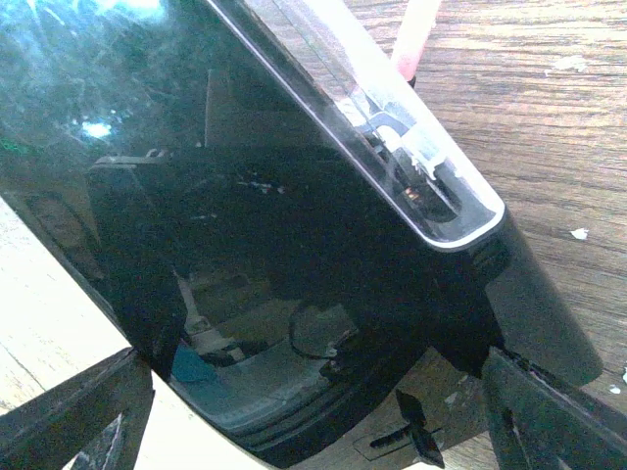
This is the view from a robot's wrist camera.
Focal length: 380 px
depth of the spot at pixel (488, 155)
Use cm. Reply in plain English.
I'd estimate 17.9 cm.

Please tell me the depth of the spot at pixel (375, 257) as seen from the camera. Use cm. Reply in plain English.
Its depth is about 7.5 cm.

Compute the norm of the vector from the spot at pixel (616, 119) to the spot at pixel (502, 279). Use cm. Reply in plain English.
It's about 13.4 cm.

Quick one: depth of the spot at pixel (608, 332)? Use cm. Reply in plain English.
It's about 13.8 cm away.

